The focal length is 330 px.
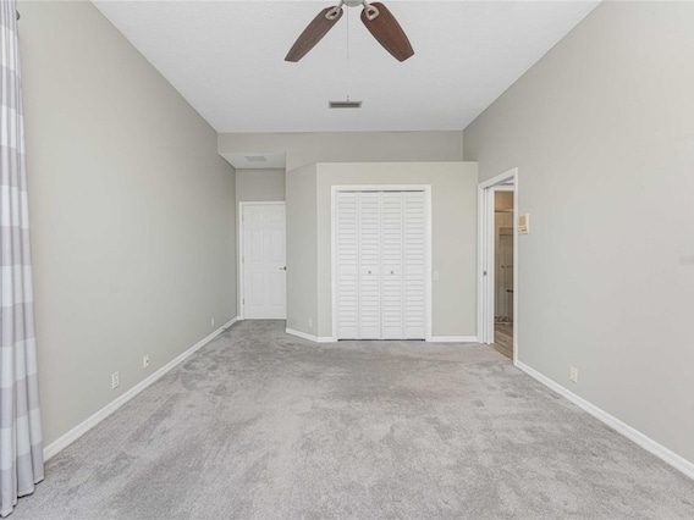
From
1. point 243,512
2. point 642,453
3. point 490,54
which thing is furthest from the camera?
point 490,54

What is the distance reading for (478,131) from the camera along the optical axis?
172 inches

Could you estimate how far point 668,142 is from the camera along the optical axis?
6.40 ft

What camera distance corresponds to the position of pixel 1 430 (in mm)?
1406

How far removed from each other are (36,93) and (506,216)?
239 inches

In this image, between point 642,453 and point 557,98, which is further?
point 557,98

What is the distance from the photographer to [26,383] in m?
1.53

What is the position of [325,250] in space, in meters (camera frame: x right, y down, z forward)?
(-0.30, -0.12, 4.39)

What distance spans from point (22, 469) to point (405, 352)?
10.9ft

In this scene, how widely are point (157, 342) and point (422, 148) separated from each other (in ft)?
13.7

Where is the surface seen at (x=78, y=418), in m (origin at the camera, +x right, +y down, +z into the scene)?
(-1.75, 1.03, 2.06)

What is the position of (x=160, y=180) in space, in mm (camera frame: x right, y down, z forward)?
(-1813, -777, 3109)

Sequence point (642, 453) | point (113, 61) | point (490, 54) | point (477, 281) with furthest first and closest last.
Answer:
point (477, 281) > point (490, 54) > point (113, 61) > point (642, 453)

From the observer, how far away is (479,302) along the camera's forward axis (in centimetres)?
436

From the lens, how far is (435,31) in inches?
103

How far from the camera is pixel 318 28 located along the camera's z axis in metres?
1.89

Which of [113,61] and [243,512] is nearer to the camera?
[243,512]

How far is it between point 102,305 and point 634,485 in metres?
3.40

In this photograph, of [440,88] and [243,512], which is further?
[440,88]

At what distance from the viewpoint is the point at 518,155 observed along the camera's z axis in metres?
3.44

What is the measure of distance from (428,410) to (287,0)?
10.2ft

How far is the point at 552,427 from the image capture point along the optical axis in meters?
2.30

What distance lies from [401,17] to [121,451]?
3460 mm
